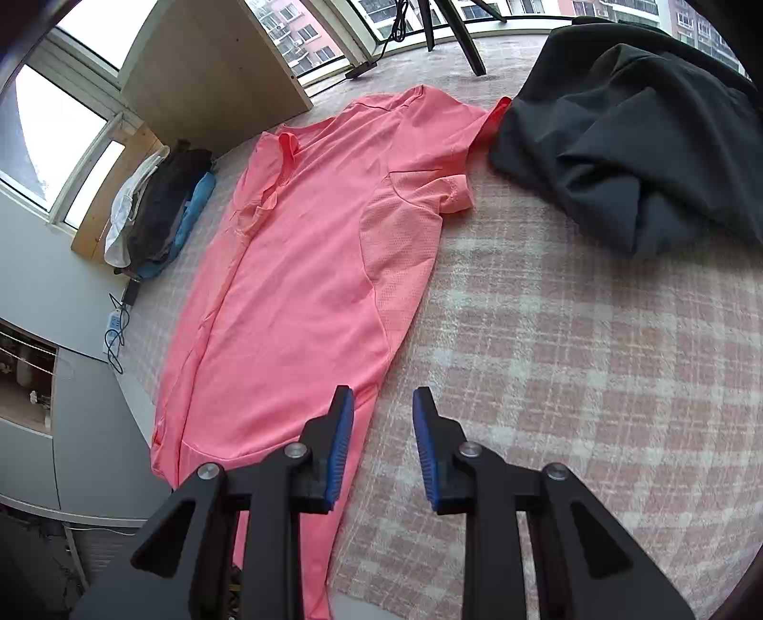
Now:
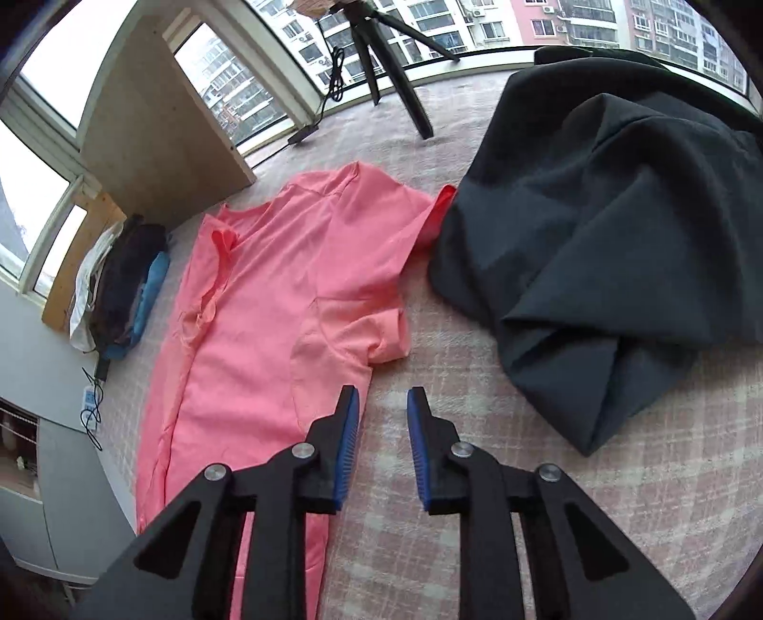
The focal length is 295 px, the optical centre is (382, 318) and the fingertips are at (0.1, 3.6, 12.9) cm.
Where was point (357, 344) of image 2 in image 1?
[430, 197]
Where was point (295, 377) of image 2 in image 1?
[365, 233]
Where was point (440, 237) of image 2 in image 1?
[499, 132]
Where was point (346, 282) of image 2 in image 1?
[419, 157]
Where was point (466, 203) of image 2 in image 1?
[520, 107]
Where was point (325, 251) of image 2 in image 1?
[395, 143]
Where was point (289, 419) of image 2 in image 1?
[355, 271]
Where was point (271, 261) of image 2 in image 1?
[338, 157]
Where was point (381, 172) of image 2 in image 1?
[444, 93]
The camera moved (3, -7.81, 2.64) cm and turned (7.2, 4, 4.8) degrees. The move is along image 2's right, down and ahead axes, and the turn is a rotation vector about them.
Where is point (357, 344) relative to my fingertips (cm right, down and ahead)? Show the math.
Same point in image 1: (430, 197)
Lens distortion: too large to triangulate
Depth by eye ~ 17.8 cm
Right of the camera = (x - centre x) * depth / focal length = (357 - 382) * 17.8 / 295 = -1.5 cm
Down from the camera = (y - centre y) * depth / focal length = (344 - 318) * 17.8 / 295 = 1.6 cm
From the fingertips = (right, down, depth) - fingertips = (-1.5, 1.6, 17.8) - (0.1, 3.6, 12.9) = (-1.6, -2.0, 4.9) cm
Between the fingers? no
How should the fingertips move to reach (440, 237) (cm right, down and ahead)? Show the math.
Same point in image 1: (499, 132)
Lens distortion: too large to triangulate
Depth by eye ~ 18.4 cm
Right of the camera ~ 3.8 cm
Down from the camera ~ -5.2 cm
From the fingertips = (right, down, depth) - fingertips = (3.8, -5.2, 18.4) - (0.1, 3.6, 12.9) = (3.7, -8.8, 5.5) cm
Between the fingers? no
